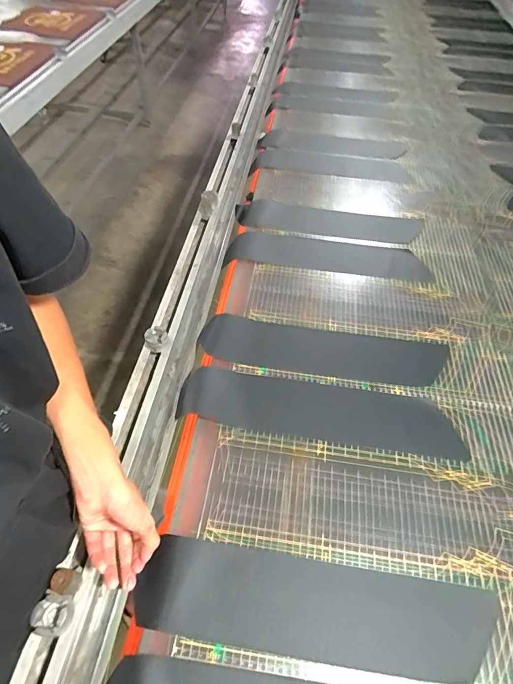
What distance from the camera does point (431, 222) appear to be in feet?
3.207

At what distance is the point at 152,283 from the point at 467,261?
1355 mm

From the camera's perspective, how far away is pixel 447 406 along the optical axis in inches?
26.13

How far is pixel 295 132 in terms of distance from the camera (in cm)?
123.2

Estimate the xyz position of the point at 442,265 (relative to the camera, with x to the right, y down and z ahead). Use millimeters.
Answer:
(433, -177, 891)

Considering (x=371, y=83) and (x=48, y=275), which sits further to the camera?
(x=371, y=83)

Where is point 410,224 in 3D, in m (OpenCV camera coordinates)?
(0.396, -0.301, 0.984)

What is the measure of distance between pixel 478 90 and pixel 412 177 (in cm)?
99.9

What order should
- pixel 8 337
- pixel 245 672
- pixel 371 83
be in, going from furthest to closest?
1. pixel 371 83
2. pixel 245 672
3. pixel 8 337

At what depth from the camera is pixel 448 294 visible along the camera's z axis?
0.827 metres

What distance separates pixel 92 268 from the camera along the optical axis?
184.3cm

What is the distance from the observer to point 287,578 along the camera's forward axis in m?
0.500

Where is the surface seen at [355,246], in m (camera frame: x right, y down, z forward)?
(0.241, -0.233, 0.933)

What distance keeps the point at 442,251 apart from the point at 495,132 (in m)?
0.881

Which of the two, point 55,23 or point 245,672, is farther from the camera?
point 55,23

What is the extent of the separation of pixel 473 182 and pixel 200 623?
1.284 metres

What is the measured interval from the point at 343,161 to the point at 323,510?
98.5cm

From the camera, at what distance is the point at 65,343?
1.325 ft

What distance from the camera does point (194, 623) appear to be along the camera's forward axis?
463 mm

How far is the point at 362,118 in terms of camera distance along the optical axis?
133.4 cm

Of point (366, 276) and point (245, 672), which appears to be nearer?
point (245, 672)

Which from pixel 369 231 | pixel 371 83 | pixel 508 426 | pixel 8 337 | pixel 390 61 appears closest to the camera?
pixel 8 337

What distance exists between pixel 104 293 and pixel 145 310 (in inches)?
8.75
